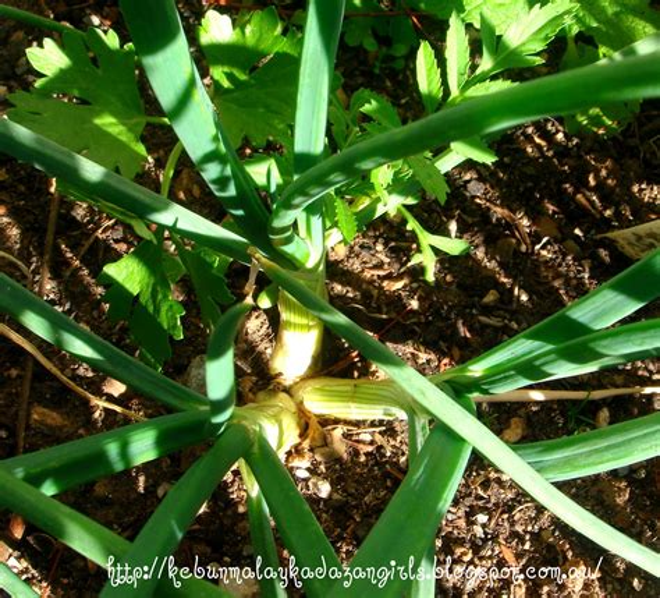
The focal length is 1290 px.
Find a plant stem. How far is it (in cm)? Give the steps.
Position in the image: (298, 331)
Endpoints: (288, 384), (322, 261)
Apparent size = √((322 − 288)² + (384 − 261)²) = 128 px
True size ≈ 6.1 cm
Depth = focal length × true size / apparent size = 1290 × 6.1 / 128 = 61.5 cm
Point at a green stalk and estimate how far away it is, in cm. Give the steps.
Position in the image: (412, 515)
Endpoints: (368, 594), (472, 406)
Apparent size = √((472 − 368)² + (594 − 406)²) = 215 px
True size ≈ 7.6 cm
Depth = focal length × true size / apparent size = 1290 × 7.6 / 215 = 45.6 cm
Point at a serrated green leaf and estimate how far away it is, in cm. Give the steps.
Position in the image: (96, 95)
Endpoints: (43, 41), (138, 170)
Apparent size = √((138 − 43)² + (170 − 41)²) = 160 px
True size ≈ 6.8 cm
Depth = focal length × true size / apparent size = 1290 × 6.8 / 160 = 54.8 cm
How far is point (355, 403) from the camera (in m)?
0.608
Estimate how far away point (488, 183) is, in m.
0.692
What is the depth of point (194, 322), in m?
0.659
